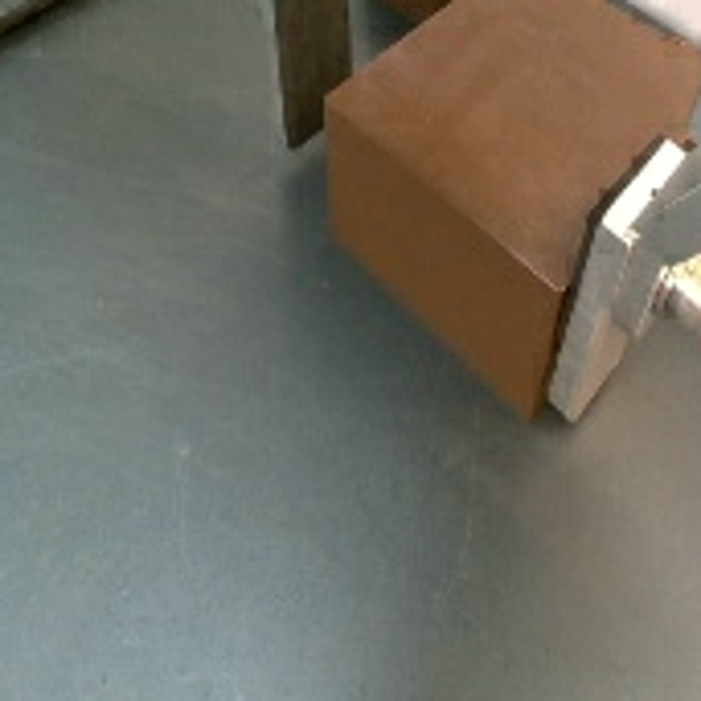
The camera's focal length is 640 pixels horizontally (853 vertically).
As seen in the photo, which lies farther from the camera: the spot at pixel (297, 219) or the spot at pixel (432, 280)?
The spot at pixel (297, 219)
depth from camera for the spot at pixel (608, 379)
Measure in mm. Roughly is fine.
136 mm
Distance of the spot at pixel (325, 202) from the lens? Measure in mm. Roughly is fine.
165 mm
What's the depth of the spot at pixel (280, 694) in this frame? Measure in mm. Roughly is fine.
107 mm
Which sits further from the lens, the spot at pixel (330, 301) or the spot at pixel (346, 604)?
The spot at pixel (330, 301)
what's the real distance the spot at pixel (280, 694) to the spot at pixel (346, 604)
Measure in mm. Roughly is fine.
16 mm
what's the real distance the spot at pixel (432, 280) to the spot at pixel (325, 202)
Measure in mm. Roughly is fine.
42 mm
